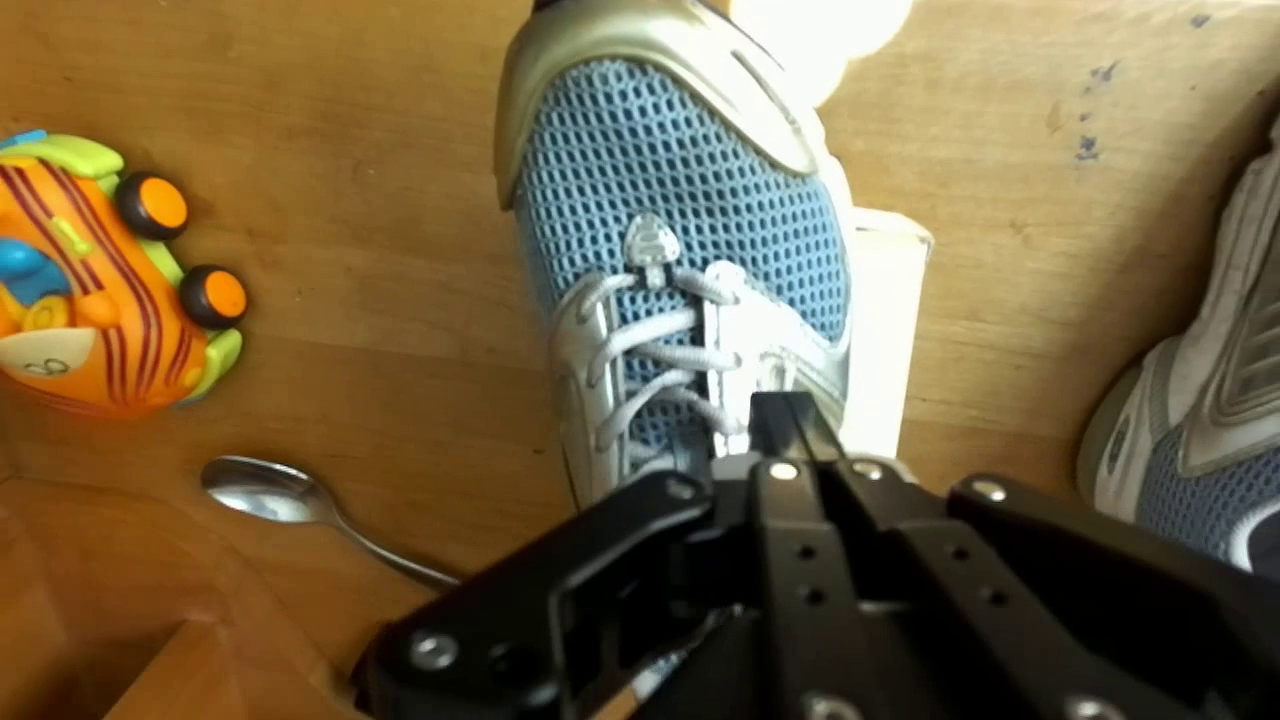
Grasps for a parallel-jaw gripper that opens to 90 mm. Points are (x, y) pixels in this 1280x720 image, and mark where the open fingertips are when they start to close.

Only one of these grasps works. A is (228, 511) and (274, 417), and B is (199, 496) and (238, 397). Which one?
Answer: A

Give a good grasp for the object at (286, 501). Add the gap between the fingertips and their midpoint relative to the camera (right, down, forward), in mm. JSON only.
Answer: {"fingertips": [[259, 530], [305, 429]], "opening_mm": 79, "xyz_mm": [-189, 62, 381]}

